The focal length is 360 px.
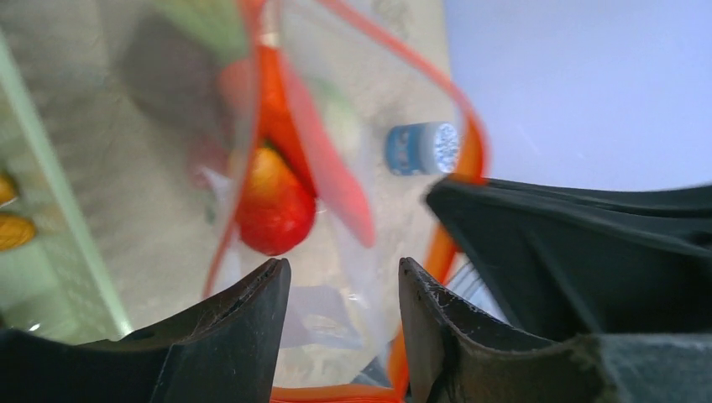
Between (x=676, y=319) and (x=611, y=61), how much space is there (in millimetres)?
486

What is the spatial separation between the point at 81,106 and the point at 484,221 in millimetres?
242

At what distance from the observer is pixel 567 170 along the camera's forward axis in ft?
1.804

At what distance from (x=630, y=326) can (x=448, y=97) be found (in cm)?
50.1

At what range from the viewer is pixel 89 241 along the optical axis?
0.514 ft

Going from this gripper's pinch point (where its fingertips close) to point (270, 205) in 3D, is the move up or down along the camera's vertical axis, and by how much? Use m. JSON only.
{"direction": "up", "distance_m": 0.024}

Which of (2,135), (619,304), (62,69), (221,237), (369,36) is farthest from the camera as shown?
(369,36)

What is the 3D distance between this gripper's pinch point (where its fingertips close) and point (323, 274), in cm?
24.2

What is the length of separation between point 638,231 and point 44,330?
0.294 m

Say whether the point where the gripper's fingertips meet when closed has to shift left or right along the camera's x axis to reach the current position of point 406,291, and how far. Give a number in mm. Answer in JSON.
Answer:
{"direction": "right", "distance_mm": 23}

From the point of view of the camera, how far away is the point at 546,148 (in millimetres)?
557

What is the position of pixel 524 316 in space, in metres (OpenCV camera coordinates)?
(0.062, 0.042, 0.137)

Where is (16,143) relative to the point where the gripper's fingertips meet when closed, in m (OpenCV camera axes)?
(-0.141, -0.050, 0.006)

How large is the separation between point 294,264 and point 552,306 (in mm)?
260

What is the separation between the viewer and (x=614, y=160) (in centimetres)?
50.8

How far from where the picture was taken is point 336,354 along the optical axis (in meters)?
0.404

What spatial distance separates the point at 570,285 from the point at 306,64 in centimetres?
30.6

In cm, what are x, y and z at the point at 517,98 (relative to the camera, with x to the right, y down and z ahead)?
(24.3, -16.5, 55.7)

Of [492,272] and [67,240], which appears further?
[67,240]

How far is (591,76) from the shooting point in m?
0.491

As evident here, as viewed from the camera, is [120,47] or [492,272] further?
[120,47]

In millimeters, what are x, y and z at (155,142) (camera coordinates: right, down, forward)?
(-144, -44, 251)

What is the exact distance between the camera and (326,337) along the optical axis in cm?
39.1

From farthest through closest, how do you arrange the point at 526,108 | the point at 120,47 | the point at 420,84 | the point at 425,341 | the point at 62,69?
the point at 526,108 → the point at 420,84 → the point at 120,47 → the point at 62,69 → the point at 425,341

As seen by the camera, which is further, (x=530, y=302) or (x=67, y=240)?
(x=67, y=240)

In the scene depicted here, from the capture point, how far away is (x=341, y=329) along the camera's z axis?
40.8cm

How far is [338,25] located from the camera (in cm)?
38.0
